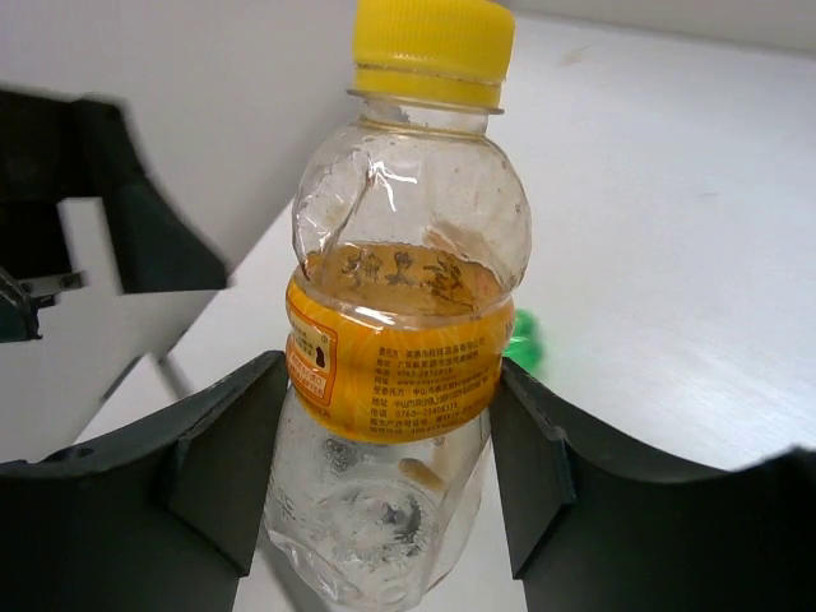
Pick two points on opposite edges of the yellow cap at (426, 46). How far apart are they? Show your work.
Physical span ≈ 3.3 cm
Edge pixels: (353, 39), (509, 56)
Span in pixels = √((509 - 353)² + (56 - 39)²) = 157 px
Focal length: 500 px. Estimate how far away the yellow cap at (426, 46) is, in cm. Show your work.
Depth = focal length · physical span / span in pixels = 500 · 3.3 / 157 = 10.5 cm
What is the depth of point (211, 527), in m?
0.093
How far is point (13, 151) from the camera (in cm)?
23.4
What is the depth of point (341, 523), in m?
0.137
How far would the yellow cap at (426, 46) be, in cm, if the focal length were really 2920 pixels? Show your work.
Depth = focal length · physical span / span in pixels = 2920 · 3.3 / 157 = 61.4 cm
